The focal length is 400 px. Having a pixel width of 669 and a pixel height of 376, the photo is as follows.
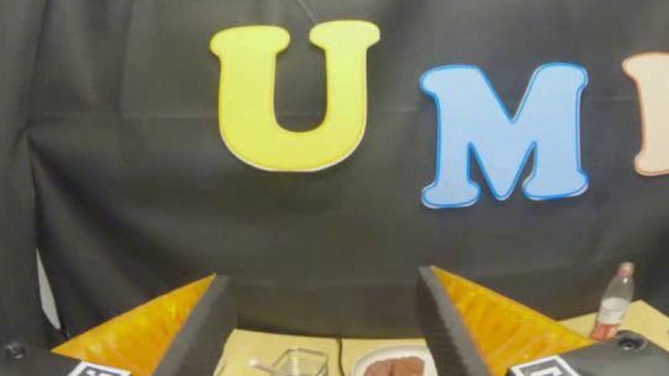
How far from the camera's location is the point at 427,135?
76.1 centimetres

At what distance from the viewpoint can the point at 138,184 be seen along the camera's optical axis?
80.1 centimetres

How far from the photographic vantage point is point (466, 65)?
0.74 metres

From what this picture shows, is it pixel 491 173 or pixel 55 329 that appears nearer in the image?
pixel 491 173

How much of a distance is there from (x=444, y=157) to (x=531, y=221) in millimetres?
257

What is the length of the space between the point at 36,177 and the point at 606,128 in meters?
1.33

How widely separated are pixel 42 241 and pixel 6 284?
0.19 meters

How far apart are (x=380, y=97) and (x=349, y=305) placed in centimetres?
51.3

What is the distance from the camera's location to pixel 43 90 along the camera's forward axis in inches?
29.19

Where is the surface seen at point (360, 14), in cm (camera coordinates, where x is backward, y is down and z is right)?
(-73.7, -40.4, 5.9)

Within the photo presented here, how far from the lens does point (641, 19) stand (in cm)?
67.1

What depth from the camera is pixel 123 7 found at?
0.74 meters

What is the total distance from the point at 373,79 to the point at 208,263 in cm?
57.6

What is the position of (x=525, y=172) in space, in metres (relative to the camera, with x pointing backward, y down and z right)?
(-0.762, -0.020, 0.401)

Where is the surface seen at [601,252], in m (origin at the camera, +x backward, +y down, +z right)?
(-0.766, 0.210, 0.620)

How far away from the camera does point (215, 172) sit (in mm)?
797

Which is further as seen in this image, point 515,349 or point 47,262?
point 47,262

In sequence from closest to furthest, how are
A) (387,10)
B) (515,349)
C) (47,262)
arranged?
(515,349) < (387,10) < (47,262)

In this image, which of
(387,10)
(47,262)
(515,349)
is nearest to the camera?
(515,349)

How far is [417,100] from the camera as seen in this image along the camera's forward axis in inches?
29.62

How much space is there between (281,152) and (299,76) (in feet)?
0.59

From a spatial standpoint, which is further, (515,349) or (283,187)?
(283,187)

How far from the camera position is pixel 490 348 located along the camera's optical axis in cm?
10.0
